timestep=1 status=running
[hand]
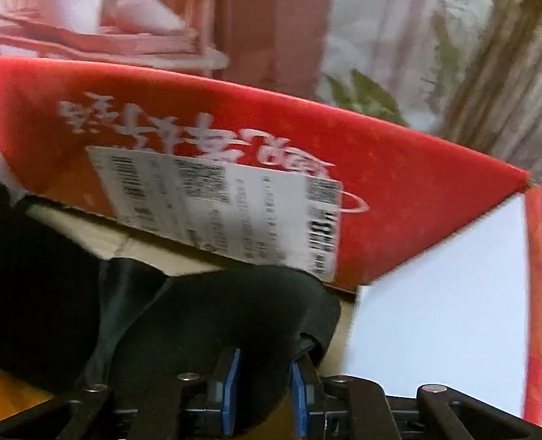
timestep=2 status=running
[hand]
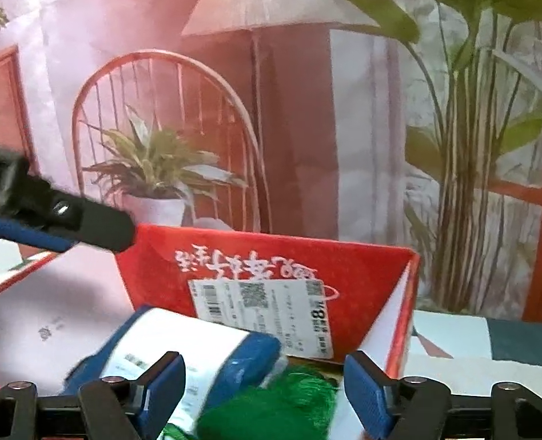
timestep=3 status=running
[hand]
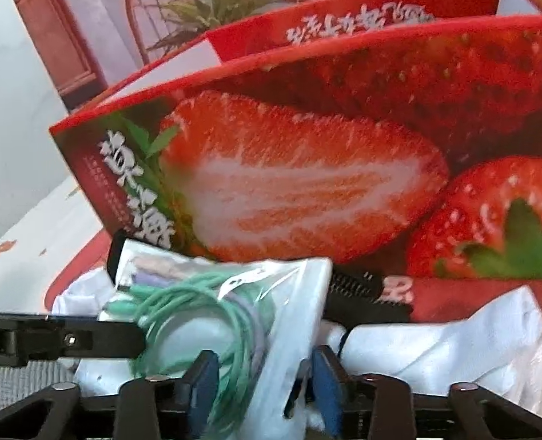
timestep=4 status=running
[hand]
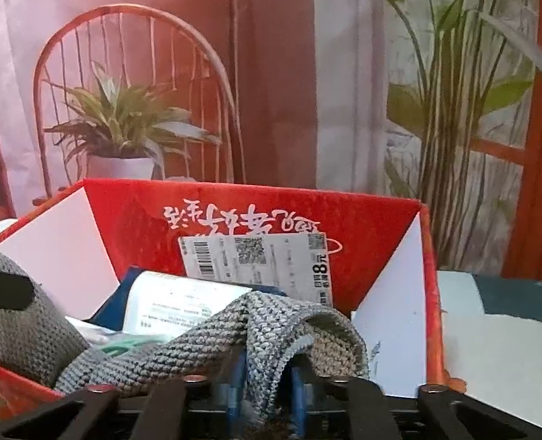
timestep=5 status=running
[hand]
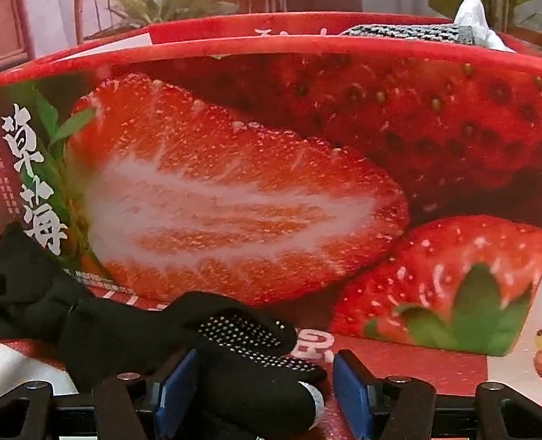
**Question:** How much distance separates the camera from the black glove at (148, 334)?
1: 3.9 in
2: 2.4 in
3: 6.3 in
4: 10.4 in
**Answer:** 3

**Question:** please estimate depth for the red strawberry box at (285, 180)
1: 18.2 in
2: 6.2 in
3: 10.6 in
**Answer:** 2

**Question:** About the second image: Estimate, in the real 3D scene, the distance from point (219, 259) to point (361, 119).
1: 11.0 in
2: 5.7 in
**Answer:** 1

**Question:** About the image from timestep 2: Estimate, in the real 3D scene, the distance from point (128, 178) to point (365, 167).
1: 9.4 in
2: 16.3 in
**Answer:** 2

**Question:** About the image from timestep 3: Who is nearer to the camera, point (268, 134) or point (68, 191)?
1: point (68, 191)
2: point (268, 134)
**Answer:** 2

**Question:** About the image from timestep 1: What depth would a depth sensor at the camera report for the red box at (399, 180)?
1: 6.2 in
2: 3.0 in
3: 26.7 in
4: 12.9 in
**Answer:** 1

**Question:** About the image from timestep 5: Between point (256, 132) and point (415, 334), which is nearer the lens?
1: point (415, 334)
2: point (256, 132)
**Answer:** 2

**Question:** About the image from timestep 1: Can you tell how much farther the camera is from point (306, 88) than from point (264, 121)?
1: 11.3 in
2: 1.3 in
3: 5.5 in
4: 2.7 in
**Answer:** 1

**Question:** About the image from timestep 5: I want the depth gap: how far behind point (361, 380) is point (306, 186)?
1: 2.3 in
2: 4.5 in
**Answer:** 1

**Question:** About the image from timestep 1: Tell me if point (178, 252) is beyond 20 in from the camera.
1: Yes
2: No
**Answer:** 2

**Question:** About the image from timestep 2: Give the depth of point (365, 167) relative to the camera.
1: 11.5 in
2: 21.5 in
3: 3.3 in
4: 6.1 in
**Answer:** 2

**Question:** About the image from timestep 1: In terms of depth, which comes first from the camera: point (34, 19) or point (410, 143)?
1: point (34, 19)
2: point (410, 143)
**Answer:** 2

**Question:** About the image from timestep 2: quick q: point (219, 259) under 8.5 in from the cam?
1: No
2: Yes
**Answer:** 1

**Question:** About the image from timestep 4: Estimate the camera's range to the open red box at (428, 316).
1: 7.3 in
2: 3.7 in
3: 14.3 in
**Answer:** 1

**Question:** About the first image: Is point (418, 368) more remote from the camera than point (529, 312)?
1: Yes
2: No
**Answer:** 1

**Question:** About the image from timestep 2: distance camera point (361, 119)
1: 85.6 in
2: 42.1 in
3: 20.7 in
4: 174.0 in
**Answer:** 3

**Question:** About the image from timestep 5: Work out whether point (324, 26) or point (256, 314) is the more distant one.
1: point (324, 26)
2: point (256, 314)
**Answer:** 1

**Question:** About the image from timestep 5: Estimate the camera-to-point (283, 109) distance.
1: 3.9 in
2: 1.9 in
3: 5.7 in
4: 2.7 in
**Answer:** 3

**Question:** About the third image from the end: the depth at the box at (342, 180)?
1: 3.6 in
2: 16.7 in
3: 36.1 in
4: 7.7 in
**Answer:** 4

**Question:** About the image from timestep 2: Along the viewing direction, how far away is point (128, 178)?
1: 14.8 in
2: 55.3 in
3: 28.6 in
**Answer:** 3

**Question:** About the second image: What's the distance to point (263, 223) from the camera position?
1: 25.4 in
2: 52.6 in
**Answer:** 1

